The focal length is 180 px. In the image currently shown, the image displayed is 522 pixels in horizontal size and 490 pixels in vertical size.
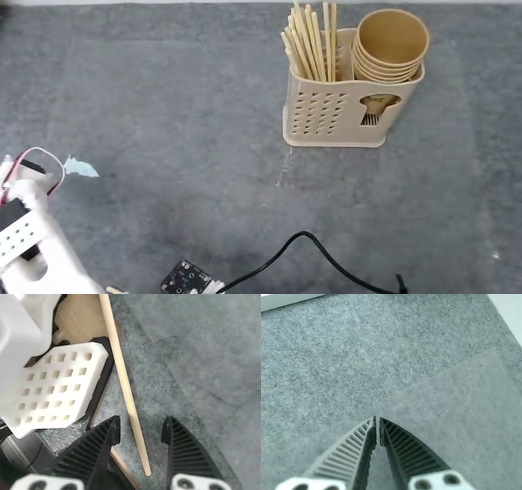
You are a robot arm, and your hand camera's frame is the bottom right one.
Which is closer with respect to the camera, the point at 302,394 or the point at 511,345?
the point at 302,394

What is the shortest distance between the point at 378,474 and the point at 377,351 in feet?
0.491

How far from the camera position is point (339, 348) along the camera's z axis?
0.739ft

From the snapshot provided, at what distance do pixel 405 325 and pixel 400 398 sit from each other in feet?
0.370

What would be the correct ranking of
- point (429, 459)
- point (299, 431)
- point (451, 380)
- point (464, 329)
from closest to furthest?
1. point (429, 459)
2. point (299, 431)
3. point (451, 380)
4. point (464, 329)

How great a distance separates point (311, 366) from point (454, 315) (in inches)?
9.72

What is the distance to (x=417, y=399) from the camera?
244 mm

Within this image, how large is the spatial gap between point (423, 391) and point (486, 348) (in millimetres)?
158

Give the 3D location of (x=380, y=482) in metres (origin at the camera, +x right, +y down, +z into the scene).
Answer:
(-0.010, 0.097, 0.199)

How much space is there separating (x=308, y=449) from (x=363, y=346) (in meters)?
0.136

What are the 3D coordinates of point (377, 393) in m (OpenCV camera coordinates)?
(-0.016, 0.001, 0.226)

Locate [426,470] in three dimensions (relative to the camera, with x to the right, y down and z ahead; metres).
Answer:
(0.016, 0.034, 0.082)

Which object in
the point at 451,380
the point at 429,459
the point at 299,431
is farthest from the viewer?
the point at 451,380

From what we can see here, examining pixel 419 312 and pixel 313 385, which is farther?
pixel 419 312

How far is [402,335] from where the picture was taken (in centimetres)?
26.5

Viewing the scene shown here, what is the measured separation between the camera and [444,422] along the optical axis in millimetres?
249

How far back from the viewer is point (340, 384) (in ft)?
0.700

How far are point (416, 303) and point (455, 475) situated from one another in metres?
0.278

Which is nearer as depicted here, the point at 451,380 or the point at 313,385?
the point at 313,385

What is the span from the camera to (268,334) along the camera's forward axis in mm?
201

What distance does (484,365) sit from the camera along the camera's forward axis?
0.306m

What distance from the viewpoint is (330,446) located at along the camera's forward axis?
0.631 ft

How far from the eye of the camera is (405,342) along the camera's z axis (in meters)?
0.263
